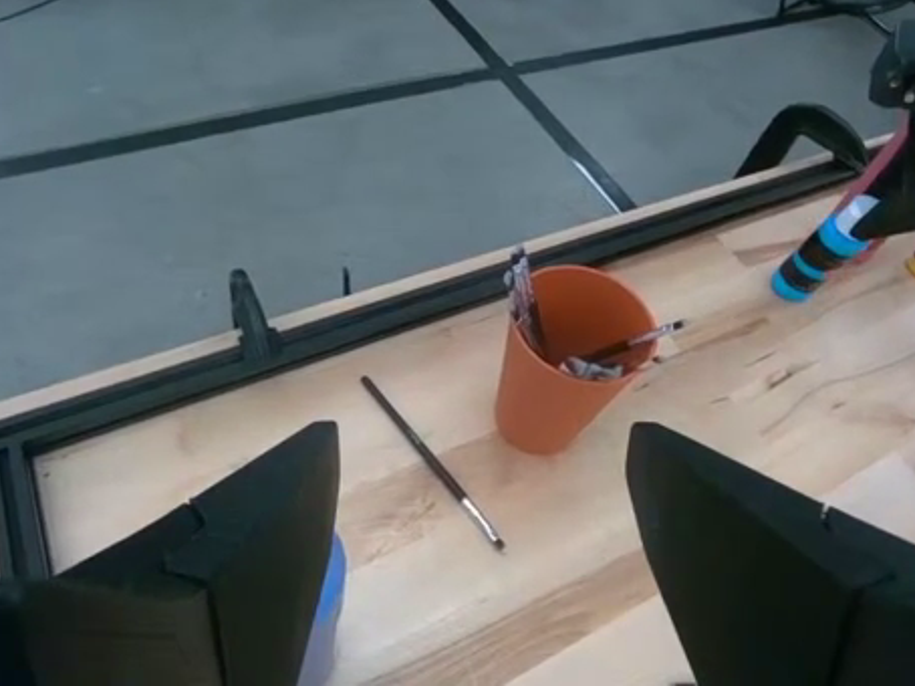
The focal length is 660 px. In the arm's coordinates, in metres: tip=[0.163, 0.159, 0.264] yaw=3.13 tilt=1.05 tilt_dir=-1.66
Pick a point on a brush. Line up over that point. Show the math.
Brush: at (430, 461)
Where the gripper would land: below the image
Gap right in the image ≈ 0.017 m
Gap up in the image ≈ 0.144 m
Image right, in the arm's axes = (cos(yaw), sin(yaw)) = (cos(3.13), sin(3.13)) = (-1.000, 0.012)
Image up, in the arm's axes = (-sin(yaw), cos(yaw)) = (-0.012, -1.000)
Move = gap right × image right + gap up × image up = 0.017 × (-1.000, 0.012) + 0.144 × (-0.012, -1.000) = (-0.019, -0.144) m
New position = tip + move = (0.163, 0.159) + (-0.019, -0.144) = (0.144, 0.015) m
Length of the move = √((-0.019)² + (-0.144)²) = 0.145 m
Already lined up (within 0.02 m)? 0.145 ≥ 0.02, so no
